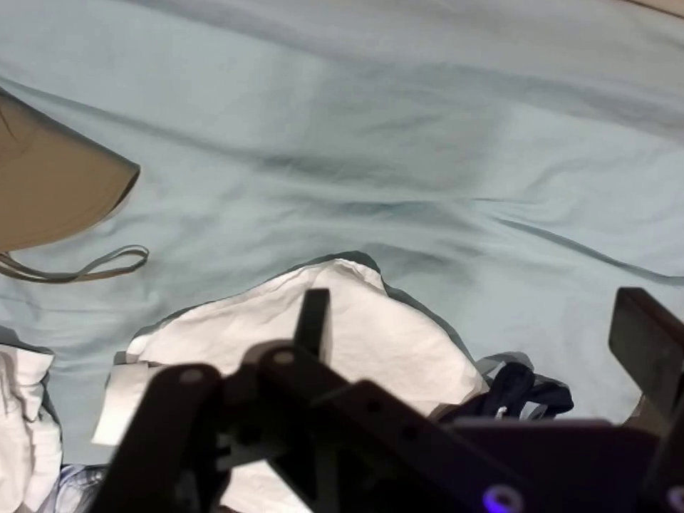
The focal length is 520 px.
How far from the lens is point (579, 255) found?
51.7 centimetres

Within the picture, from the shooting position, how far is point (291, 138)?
0.46m

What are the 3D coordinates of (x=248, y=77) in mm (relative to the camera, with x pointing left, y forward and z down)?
(76, 432, -146)

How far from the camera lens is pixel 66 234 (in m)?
0.48

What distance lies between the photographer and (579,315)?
55.4 centimetres

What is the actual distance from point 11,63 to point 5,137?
59 mm

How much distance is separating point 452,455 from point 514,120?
42.2 centimetres

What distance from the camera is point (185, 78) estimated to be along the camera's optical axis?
433mm

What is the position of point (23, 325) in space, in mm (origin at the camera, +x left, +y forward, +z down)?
(318, 548, 70)

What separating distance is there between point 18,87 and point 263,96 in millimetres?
193

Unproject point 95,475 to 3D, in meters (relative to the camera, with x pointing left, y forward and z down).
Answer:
(0.295, 0.651, 0.265)

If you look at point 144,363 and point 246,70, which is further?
point 144,363

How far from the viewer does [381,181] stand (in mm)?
476

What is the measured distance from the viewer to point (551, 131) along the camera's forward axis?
454 mm

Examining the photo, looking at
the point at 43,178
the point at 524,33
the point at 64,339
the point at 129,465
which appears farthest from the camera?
the point at 64,339

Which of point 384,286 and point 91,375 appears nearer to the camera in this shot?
point 384,286

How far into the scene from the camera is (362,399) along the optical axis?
0.311ft

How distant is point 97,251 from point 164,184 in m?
0.10

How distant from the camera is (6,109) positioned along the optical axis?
0.44 metres

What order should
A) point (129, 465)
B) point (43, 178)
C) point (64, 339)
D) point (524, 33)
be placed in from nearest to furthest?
point (129, 465) < point (524, 33) < point (43, 178) < point (64, 339)

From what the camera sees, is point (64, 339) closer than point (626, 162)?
No

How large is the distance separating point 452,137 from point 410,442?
1.333ft

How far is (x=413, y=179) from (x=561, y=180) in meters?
0.14
